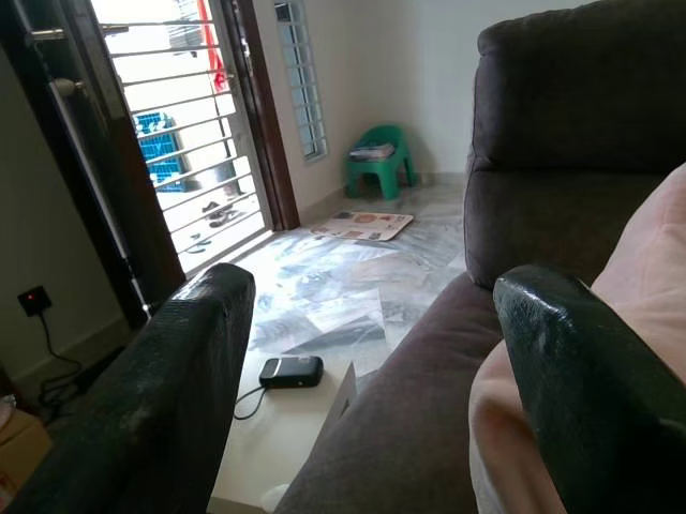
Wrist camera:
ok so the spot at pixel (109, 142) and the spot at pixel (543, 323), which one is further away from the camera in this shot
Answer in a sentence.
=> Of the spot at pixel (109, 142) and the spot at pixel (543, 323), the one with the larger depth is the spot at pixel (109, 142).
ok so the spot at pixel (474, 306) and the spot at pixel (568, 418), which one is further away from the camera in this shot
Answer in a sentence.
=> Of the spot at pixel (474, 306) and the spot at pixel (568, 418), the one with the larger depth is the spot at pixel (474, 306).
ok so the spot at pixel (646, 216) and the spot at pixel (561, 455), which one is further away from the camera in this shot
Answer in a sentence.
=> Of the spot at pixel (646, 216) and the spot at pixel (561, 455), the one with the larger depth is the spot at pixel (646, 216).
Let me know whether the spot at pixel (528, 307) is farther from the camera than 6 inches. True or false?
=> false
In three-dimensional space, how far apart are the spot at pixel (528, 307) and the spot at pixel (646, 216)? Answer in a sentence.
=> The spot at pixel (528, 307) and the spot at pixel (646, 216) sit about 14.4 inches from each other.
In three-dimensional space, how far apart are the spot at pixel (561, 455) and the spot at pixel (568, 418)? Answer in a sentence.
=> The vector from the spot at pixel (561, 455) to the spot at pixel (568, 418) has a length of 0.3 inches.
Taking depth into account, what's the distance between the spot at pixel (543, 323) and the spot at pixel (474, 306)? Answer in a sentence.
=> The spot at pixel (543, 323) and the spot at pixel (474, 306) are 23.3 inches apart.
